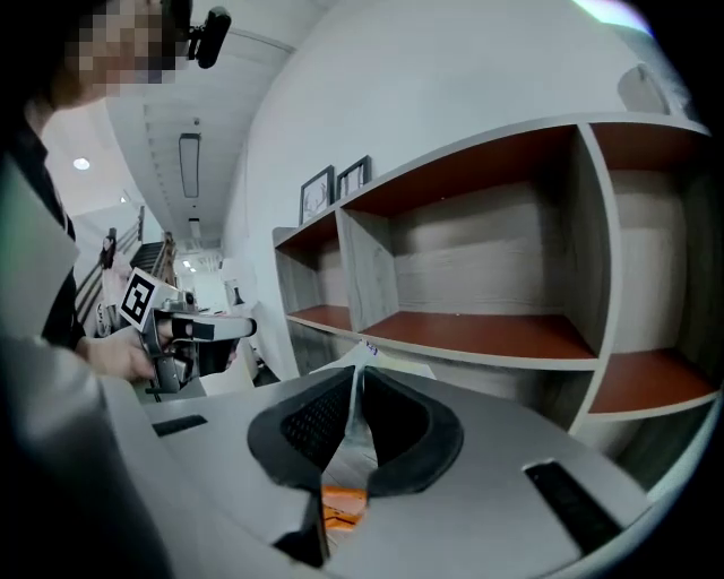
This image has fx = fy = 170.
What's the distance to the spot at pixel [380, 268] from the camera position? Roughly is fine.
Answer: About 32cm
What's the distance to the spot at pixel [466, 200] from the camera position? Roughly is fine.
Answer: About 24cm
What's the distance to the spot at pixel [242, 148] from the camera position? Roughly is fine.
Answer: About 133cm
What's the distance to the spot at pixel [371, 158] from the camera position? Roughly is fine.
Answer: About 34cm
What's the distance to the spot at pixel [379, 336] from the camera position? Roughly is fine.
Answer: About 24cm
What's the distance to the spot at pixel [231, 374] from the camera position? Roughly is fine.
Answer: About 77cm
